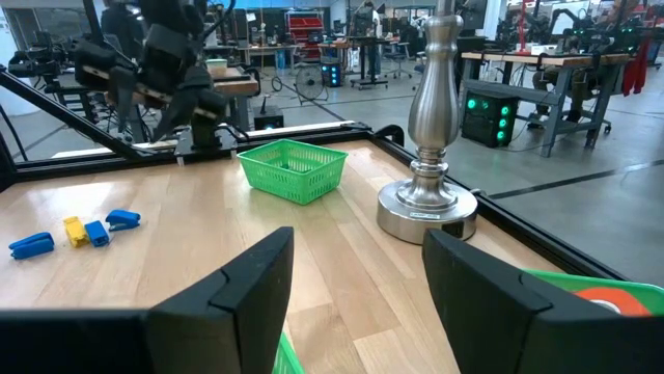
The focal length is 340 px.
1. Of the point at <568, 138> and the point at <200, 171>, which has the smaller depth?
point at <200, 171>
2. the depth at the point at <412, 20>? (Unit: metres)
4.61
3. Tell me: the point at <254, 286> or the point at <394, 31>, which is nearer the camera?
point at <254, 286>
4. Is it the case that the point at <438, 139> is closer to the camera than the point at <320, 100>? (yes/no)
Yes.
